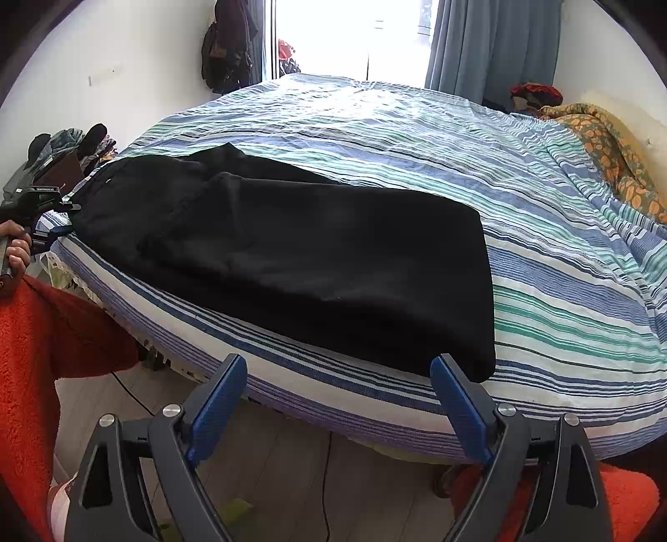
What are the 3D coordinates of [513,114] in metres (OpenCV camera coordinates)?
(1.009, -0.990, 0.958)

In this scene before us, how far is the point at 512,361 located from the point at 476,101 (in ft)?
7.663

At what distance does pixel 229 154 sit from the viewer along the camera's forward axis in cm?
29.4

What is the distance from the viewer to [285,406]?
14.5 cm

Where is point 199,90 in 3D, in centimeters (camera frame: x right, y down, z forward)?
(-140.8, -203.9, 178.7)

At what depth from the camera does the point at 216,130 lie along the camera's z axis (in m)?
0.497

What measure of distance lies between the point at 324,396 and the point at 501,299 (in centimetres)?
16.4

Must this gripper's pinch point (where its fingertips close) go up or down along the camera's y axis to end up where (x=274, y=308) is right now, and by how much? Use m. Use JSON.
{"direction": "up", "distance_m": 0.023}

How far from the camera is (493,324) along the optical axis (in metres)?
0.155

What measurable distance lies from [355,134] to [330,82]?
3.719 ft

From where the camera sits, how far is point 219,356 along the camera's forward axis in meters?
0.150

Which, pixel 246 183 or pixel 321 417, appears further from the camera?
pixel 246 183

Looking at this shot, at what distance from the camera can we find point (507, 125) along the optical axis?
0.836 metres

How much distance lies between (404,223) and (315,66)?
3449 mm

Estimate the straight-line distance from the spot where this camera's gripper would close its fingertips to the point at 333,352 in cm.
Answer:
2.4

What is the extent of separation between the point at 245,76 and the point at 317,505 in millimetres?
3133

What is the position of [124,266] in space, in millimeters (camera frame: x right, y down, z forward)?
(-199, -21, 182)

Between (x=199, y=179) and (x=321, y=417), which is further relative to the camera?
(x=199, y=179)

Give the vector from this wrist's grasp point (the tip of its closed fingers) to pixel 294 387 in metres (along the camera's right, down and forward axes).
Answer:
(-0.025, 0.021, 0.014)

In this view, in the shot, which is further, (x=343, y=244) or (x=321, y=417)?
(x=343, y=244)

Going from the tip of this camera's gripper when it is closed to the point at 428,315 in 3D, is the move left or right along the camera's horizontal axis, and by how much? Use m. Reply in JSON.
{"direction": "right", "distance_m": 0.056}

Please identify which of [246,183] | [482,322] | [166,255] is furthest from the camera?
[246,183]

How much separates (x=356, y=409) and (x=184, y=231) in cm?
21.0

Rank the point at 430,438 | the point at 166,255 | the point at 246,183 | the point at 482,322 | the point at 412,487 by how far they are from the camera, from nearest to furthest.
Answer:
the point at 430,438, the point at 482,322, the point at 166,255, the point at 246,183, the point at 412,487

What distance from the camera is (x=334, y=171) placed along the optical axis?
12.90 inches

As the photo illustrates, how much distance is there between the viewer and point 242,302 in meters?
0.168

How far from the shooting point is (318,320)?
162mm
